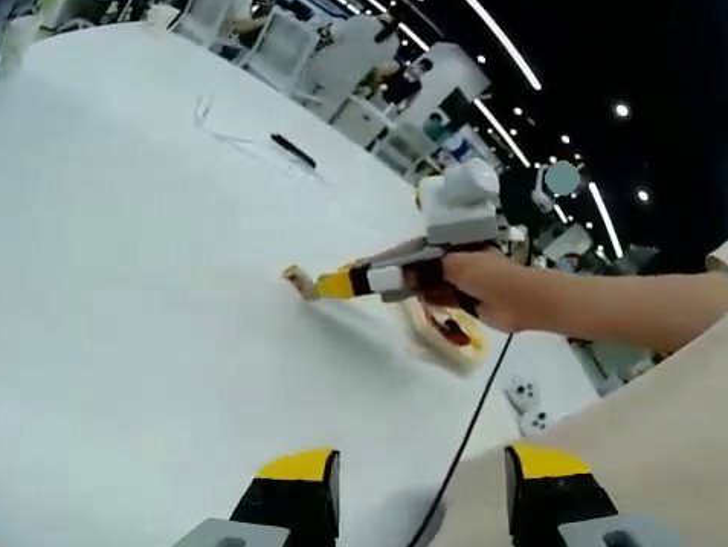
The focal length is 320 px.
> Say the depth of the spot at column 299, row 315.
0.333 meters or so.
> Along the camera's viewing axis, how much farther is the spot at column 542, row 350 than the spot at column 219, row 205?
0.592 meters farther.
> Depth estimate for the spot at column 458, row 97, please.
It's about 3.396 meters away.
